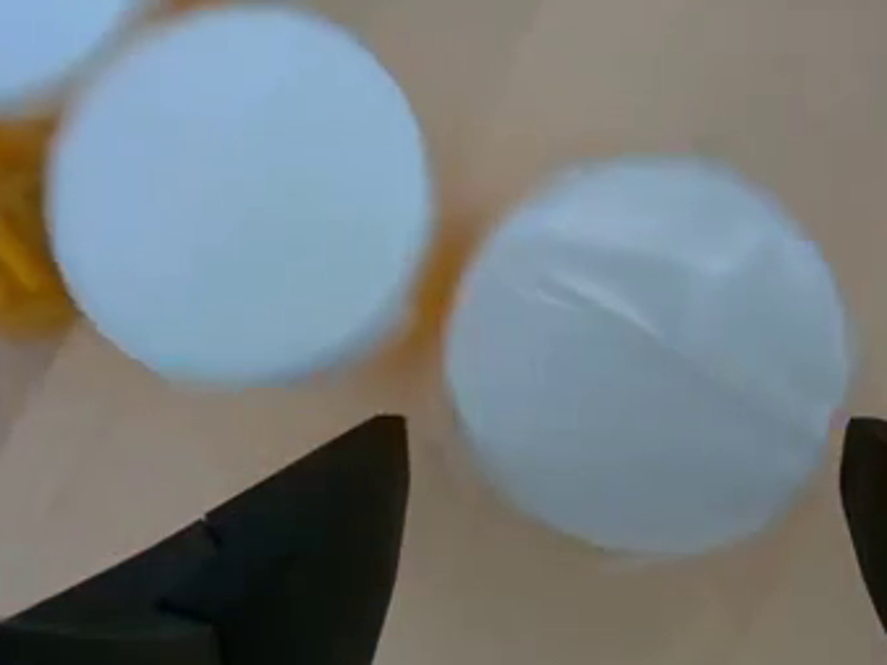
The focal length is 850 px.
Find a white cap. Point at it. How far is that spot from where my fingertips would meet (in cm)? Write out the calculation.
Where the fingertips would meet: at (623, 470), depth ≈ 11.0 cm
White cap: at (236, 171), depth ≈ 9.8 cm
Ahead = object depth - fingertip depth = 9.8 - 11.0 = -1.2 cm
Right of the fingertips ≈ -4.6 cm
Down from the fingertips ≈ -3.7 cm
Distance = √(ahead² + right² + down²) = √((-1.2)² + (-4.6)² + (-3.7)²) = 6.0 cm
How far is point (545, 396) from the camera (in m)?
0.098
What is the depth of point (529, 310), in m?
0.098
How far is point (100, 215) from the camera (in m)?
0.098
